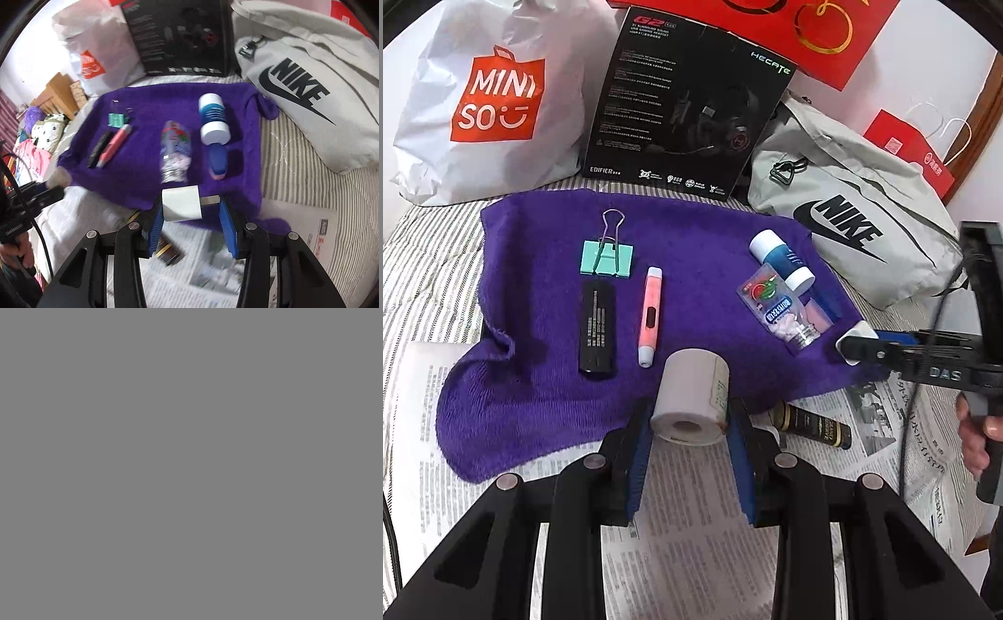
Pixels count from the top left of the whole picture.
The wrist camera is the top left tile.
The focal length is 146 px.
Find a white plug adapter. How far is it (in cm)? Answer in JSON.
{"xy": [182, 203], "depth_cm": 10.3}
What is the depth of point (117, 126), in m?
0.247
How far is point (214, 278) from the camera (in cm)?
12.2
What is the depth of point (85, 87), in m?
0.319
